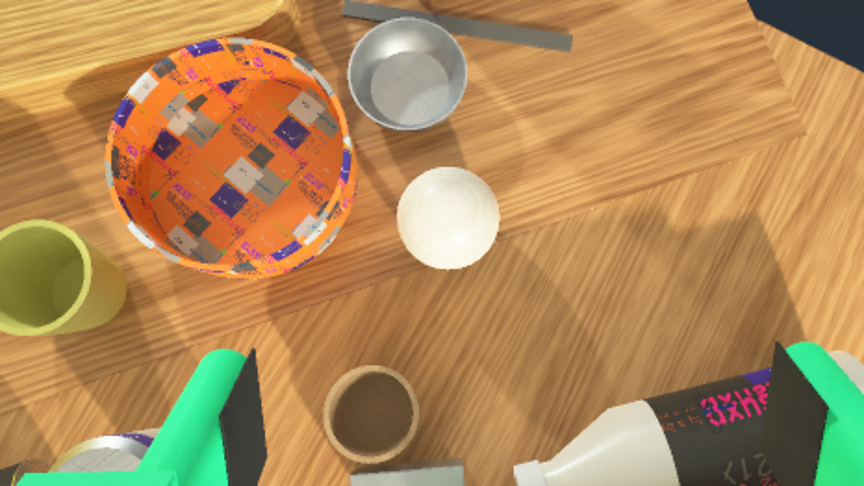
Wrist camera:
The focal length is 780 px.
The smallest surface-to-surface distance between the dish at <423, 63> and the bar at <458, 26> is 1.2 cm.
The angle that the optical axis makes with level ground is 80°.
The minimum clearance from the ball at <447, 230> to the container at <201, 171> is 2.8 cm.
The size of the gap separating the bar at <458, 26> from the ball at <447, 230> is 9.6 cm.
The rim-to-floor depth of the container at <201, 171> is 4.6 cm.
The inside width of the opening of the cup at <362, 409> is 4.3 cm.
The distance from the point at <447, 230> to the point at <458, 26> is 14.7 cm.
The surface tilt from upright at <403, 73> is 90°.
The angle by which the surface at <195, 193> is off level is 0°.
